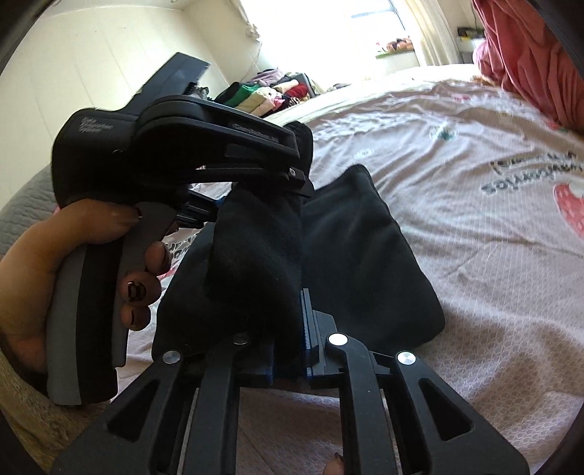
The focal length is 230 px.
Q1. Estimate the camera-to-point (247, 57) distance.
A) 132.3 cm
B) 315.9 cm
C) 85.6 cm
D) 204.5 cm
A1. D) 204.5 cm

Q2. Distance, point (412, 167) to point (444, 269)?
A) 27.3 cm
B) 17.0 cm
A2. B) 17.0 cm

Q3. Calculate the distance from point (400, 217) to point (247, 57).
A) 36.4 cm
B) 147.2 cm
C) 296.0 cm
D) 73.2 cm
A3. C) 296.0 cm

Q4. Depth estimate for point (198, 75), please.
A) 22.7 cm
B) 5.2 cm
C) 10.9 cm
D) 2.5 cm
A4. C) 10.9 cm

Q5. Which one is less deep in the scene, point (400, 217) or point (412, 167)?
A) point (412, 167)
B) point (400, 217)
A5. B) point (400, 217)

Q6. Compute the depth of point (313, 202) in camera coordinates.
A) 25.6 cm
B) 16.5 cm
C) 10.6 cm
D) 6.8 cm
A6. A) 25.6 cm

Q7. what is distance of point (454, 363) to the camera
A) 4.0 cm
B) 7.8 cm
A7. B) 7.8 cm

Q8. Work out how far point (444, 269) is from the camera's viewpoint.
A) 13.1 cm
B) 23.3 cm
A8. A) 13.1 cm

